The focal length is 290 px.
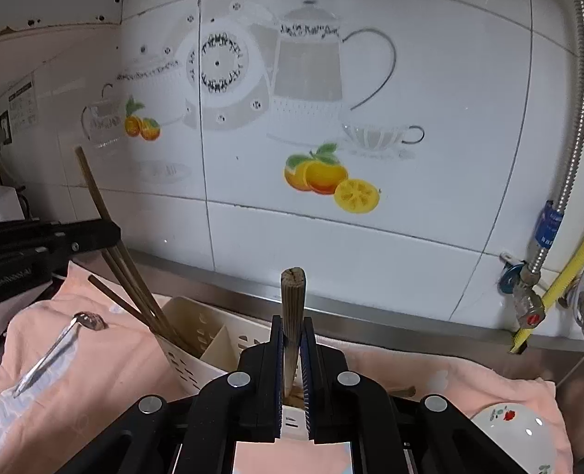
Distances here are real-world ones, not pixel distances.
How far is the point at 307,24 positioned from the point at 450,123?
157 mm

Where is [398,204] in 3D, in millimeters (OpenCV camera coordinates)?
(107, -33, 271)

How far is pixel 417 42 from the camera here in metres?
0.187

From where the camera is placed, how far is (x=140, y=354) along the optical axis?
0.372 metres

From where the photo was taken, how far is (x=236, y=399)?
0.066 meters

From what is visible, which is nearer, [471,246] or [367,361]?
[471,246]

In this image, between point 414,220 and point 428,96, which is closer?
point 428,96

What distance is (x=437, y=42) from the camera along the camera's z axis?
18.1 cm

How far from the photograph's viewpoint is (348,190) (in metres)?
0.280

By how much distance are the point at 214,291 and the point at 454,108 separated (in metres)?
0.357

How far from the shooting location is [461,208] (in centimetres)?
25.1

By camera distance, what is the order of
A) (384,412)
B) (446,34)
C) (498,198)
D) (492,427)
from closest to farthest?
(384,412), (446,34), (498,198), (492,427)

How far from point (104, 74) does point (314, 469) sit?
0.571 meters

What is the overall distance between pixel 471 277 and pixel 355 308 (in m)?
0.150

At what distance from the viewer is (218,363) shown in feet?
0.967

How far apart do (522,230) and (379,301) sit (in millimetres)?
196

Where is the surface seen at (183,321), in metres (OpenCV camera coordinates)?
(-0.130, 0.099, 0.311)

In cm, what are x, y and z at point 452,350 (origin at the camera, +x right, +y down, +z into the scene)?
(21.3, 14.6, 31.0)

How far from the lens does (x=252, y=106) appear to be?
26.1 cm

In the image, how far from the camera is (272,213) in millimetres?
318

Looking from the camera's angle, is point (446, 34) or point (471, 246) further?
point (471, 246)

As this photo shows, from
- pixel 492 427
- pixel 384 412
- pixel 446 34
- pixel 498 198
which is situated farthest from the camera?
pixel 492 427

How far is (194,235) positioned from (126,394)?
256 mm
